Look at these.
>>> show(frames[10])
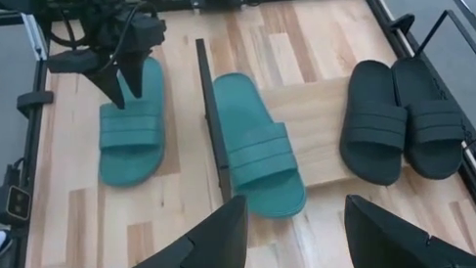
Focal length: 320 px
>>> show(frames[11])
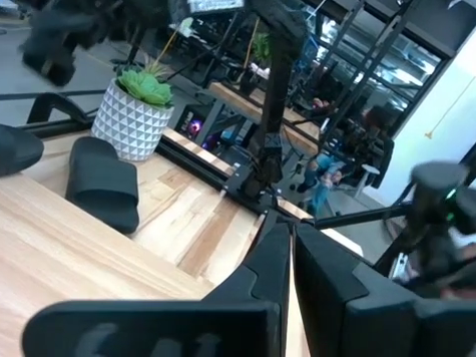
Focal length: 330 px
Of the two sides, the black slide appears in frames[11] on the left.
